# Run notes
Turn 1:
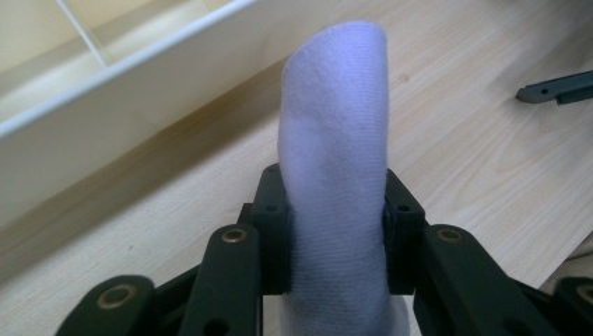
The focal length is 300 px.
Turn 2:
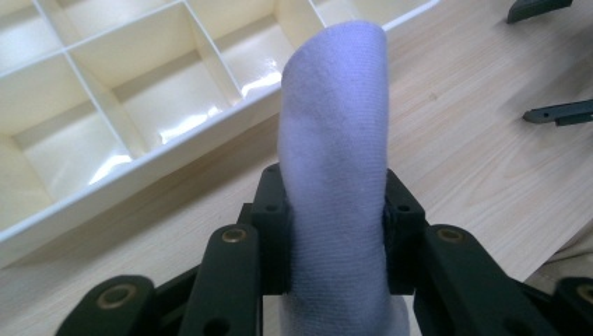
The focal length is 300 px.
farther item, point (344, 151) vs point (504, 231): Point (504, 231).
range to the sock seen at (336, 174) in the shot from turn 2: 8 cm.
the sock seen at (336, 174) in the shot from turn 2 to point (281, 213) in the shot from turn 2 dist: 2 cm.
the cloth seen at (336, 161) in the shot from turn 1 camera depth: 8 cm.
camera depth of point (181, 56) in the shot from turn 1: 9 cm.
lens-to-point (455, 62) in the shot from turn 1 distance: 19 cm.
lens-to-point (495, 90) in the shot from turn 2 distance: 24 cm.
